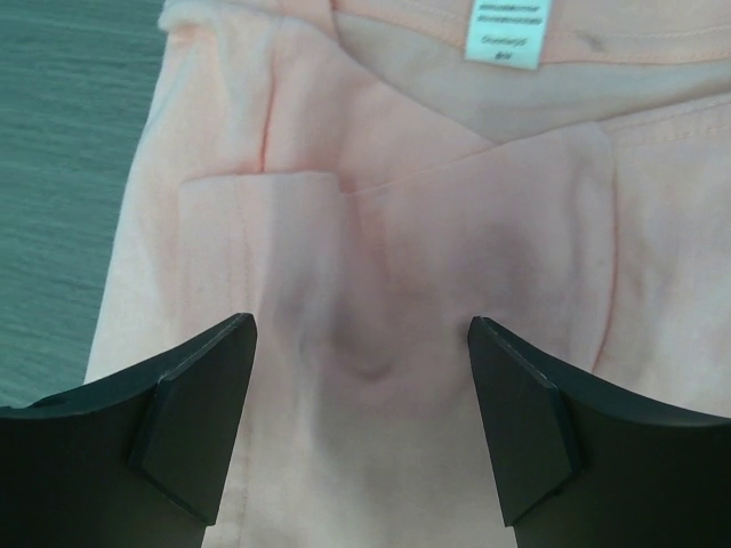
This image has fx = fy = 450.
Along the line the hand is pointing, how far ahead of the fingertips does the shirt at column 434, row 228 lie?
2.9cm.
Robot self-check: advance 20cm in gripper direction; still short of the white neck label? True or false?
False.
With a tolerance of 1.3cm, is the gripper pointed at the shirt? True or false?
False.
Could you work out how far sideways the hand needs to shift to line up with the white neck label?
4.9cm right.
